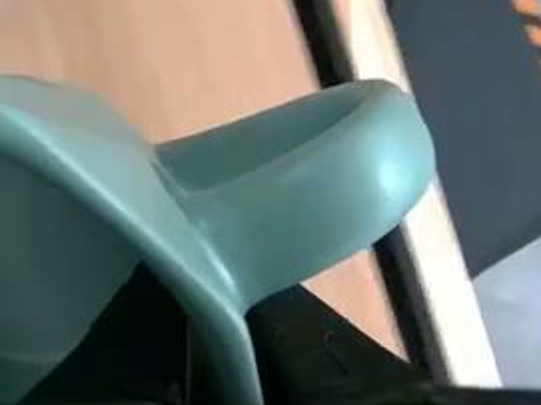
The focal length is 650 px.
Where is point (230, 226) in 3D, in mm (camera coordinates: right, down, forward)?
(-6, 3, 89)

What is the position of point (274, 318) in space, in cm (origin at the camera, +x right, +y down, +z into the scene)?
(0.0, 1.4, 8.0)

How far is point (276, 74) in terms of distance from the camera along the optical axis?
175 millimetres

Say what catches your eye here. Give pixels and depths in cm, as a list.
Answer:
- handle (328, 152): 9.6 cm

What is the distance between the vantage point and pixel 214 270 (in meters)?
0.082

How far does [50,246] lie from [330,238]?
0.179 feet

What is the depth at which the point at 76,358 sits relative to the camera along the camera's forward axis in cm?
6.6

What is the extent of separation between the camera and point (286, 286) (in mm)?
91

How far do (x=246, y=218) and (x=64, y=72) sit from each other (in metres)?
0.091

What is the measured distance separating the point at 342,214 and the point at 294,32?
3.70 inches

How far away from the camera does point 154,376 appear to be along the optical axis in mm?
64

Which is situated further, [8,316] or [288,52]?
[288,52]

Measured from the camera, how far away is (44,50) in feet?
0.511

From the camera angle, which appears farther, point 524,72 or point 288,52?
point 524,72

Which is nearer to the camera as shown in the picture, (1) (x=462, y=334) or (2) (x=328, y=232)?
(2) (x=328, y=232)

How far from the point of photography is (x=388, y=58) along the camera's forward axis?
23.0cm

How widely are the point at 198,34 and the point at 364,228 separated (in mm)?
91

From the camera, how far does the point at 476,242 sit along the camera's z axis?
3.837 feet
